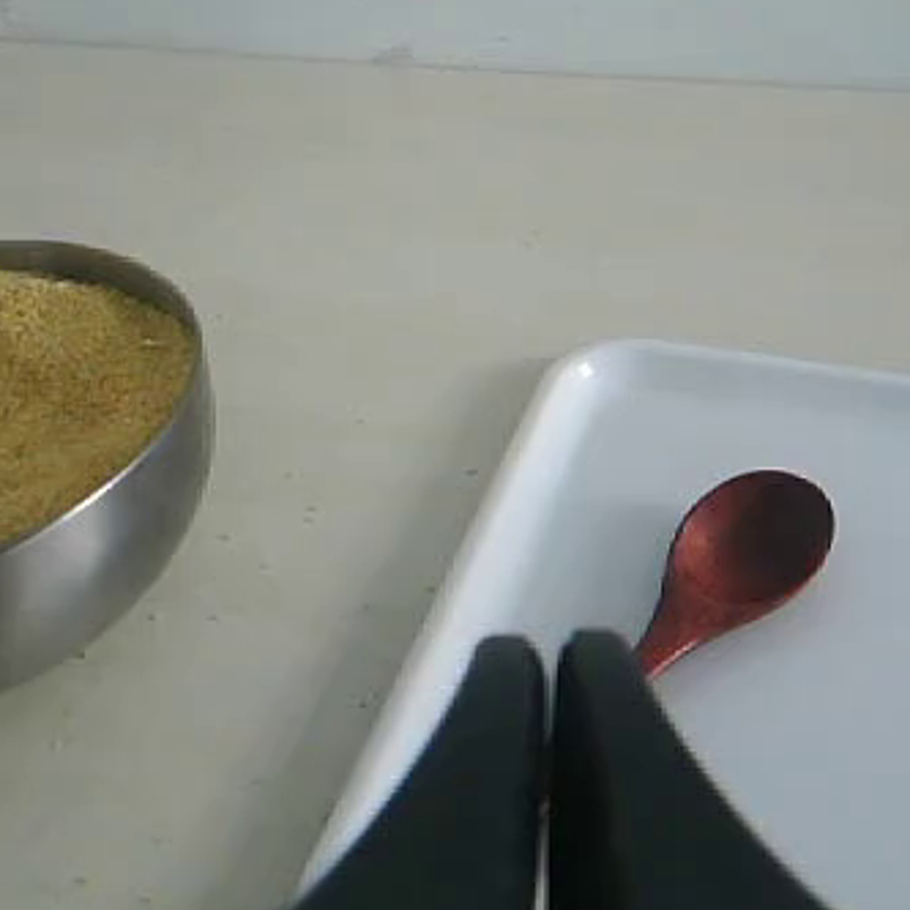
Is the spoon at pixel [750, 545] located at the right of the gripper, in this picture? Yep
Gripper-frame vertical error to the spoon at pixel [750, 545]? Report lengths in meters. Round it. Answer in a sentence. The gripper's vertical error to the spoon at pixel [750, 545], expressed in its own frame, is 0.11 m down.
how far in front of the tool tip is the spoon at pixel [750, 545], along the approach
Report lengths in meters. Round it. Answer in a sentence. The axial distance from the jaws to the spoon at pixel [750, 545] is 0.23 m.
